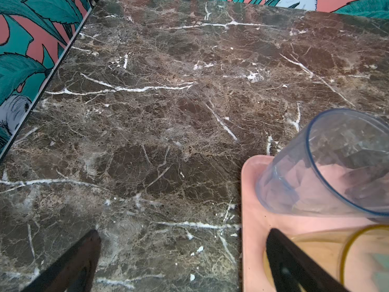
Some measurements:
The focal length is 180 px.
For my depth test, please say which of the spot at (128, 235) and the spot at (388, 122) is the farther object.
The spot at (388, 122), it's more distant.

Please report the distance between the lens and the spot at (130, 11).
It's about 16.5 in away.

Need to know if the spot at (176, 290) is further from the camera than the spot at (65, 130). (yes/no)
no

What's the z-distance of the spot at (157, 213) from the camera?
I'd estimate 9.9 in.

